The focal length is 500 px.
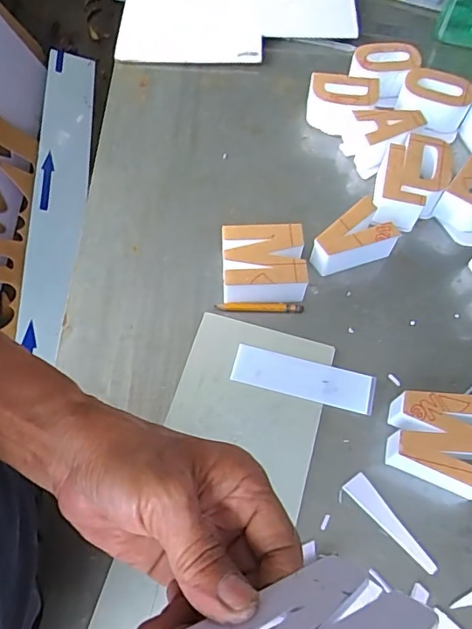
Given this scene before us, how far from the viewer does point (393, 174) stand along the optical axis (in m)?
0.560

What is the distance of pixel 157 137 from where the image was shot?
62.7 centimetres

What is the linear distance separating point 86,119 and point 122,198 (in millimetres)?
1303

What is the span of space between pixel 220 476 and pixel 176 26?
137.4cm

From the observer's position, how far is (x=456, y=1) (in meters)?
0.693

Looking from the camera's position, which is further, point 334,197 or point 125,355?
point 334,197

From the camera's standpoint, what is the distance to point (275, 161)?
2.011 feet

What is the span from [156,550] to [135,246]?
37.1 centimetres

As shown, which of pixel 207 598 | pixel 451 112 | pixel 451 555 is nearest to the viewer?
pixel 207 598

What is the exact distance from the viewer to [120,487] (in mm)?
219

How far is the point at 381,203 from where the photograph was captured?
53.5 centimetres

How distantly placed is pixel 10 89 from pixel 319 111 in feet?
4.651

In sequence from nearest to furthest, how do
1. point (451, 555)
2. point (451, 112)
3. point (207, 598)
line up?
point (207, 598), point (451, 555), point (451, 112)

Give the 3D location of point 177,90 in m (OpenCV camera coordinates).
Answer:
(-0.078, -0.297, 0.657)

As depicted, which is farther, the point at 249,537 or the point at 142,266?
the point at 142,266

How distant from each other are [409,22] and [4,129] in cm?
114.4

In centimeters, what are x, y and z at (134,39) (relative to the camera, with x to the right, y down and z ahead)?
(-29.1, -78.7, 142.1)

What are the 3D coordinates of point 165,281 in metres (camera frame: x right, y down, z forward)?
(-0.076, -0.035, 0.533)

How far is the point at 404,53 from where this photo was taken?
64.2 cm

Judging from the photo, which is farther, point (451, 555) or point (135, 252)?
point (135, 252)

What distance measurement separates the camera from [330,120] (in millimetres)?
615

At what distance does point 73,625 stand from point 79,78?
1754 mm

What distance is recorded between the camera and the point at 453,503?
1.445ft
